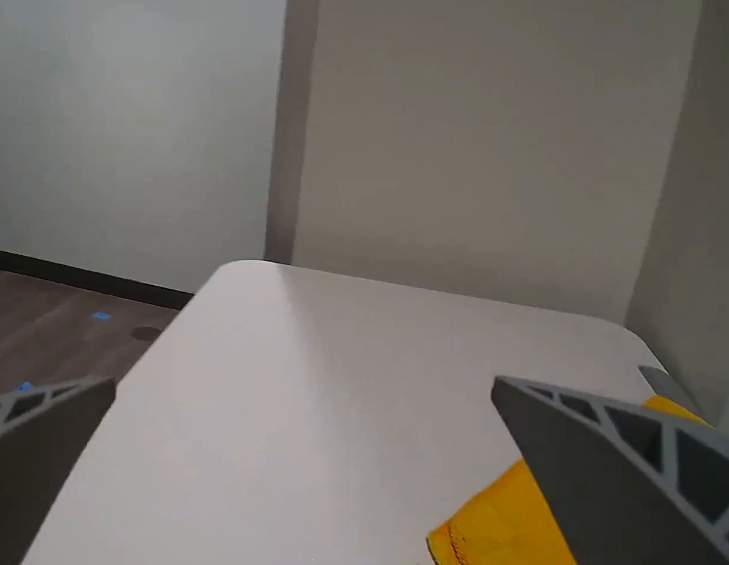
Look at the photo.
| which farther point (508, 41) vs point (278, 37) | Point (278, 37). |
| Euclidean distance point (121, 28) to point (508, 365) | 2350 mm. |
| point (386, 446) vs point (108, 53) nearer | Point (386, 446). |
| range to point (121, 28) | 2224 mm. |
